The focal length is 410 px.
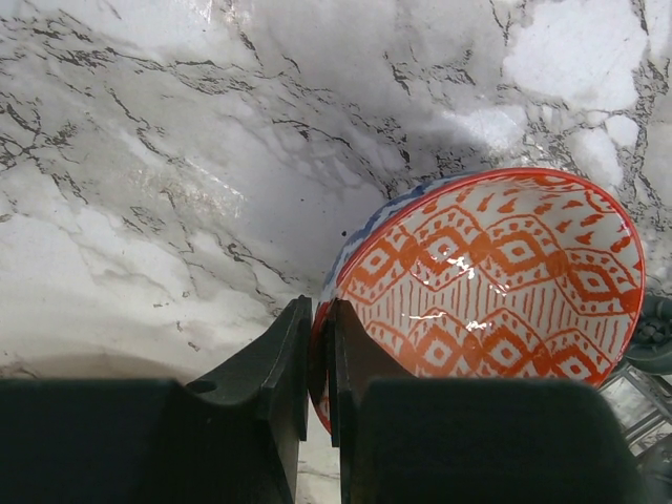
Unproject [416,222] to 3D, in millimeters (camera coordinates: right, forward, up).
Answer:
(31, 165, 14)

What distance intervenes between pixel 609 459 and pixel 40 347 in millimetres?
221

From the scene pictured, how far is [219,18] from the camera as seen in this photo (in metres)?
0.136

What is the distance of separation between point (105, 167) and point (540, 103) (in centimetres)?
16.9

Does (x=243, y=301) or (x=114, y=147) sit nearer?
(x=114, y=147)

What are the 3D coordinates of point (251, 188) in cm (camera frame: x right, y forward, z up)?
(-3.5, 16.3, 2.7)

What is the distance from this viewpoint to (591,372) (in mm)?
157

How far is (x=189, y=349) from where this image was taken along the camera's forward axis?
0.194 m

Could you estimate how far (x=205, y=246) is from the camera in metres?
0.172

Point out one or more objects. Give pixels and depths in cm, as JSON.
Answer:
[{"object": "patterned bowl", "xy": [492, 285], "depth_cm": 17.9}]

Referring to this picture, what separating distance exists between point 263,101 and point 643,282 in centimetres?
14.8

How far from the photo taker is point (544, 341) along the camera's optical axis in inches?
6.66

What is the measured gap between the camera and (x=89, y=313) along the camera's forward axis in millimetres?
180

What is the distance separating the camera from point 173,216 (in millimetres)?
165

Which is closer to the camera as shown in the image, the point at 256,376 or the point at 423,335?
the point at 256,376

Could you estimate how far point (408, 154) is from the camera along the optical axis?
0.536 feet

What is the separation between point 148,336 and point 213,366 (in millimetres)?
33
